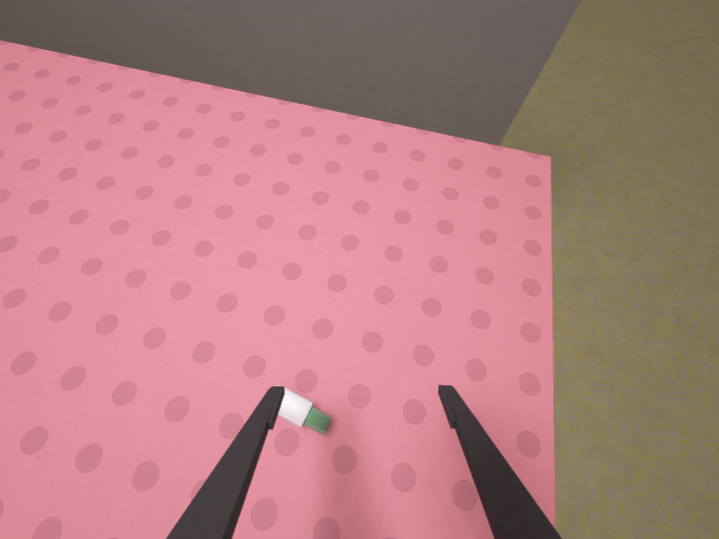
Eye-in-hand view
<question>dist the surface at (157, 47) to the plug at (303, 412)?</question>
<answer>approx 71.2 centimetres</answer>
<question>How far away from the viewer does the surface at (353, 149) sit?</question>
<answer>31.4 centimetres.</answer>
<question>What's the z-distance of the plug at (303, 412) from the camera?</question>
<answer>That's 19.9 centimetres.</answer>
<question>Quick sanity check: the surface at (575, 144) more than 80 centimetres out from the camera? Reply YES or NO.</question>
<answer>YES</answer>
